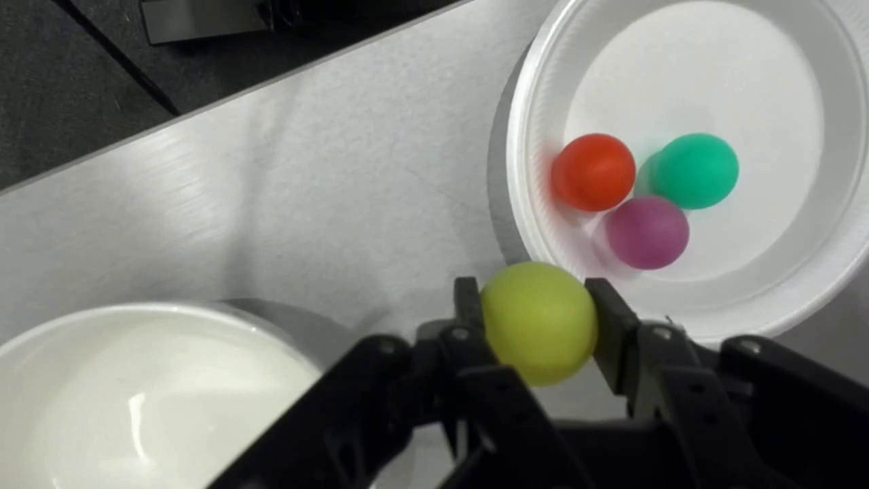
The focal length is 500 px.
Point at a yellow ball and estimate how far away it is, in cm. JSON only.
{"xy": [540, 333], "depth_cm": 14.7}
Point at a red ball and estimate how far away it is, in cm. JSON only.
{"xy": [594, 172], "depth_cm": 23.8}
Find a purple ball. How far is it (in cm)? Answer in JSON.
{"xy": [647, 233], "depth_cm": 24.3}
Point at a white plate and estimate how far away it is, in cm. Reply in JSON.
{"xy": [719, 68], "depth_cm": 27.5}
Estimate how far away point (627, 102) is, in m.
0.272
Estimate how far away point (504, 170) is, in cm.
27.5
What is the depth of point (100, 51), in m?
0.929
